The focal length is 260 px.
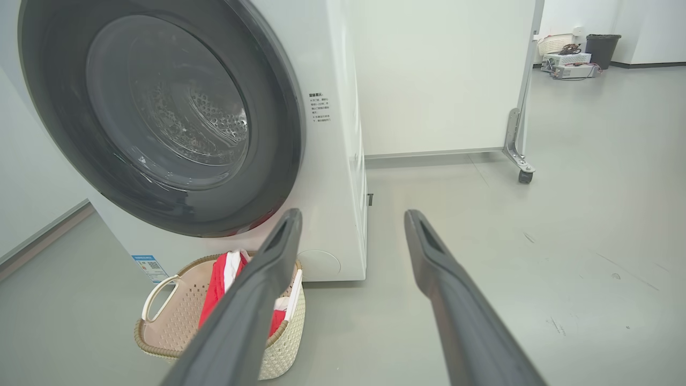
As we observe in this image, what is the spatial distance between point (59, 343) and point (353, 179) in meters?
0.828

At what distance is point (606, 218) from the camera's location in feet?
2.334

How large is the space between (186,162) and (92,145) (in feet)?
0.519

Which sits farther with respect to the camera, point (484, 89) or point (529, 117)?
point (529, 117)

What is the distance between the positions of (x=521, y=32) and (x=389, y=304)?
0.924 m

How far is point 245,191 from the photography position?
0.461 metres

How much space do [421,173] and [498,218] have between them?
0.367 metres

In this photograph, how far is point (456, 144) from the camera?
39.83 inches

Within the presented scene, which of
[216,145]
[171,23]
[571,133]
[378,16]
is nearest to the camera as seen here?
[171,23]

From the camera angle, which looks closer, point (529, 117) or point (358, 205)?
point (358, 205)

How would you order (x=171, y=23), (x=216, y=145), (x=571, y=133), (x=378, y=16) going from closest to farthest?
(x=171, y=23) < (x=216, y=145) < (x=378, y=16) < (x=571, y=133)

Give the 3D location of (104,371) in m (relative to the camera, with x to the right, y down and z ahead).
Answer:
(-0.512, 0.338, 0.547)

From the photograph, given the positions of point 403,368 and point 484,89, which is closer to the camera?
point 403,368

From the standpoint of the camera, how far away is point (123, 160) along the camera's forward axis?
49.0 cm

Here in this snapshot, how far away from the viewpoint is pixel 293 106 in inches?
14.66

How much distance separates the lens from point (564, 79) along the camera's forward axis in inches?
79.45

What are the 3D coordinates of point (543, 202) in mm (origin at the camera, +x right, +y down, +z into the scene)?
(628, -40, 808)

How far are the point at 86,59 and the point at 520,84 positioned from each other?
1140 mm

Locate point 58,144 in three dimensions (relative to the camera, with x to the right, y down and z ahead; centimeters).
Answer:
(-51.1, -12.8, 45.6)

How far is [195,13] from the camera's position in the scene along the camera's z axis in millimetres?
331

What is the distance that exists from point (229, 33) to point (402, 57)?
0.694 metres

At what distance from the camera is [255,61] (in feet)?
1.134

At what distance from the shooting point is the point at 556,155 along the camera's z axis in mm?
1034
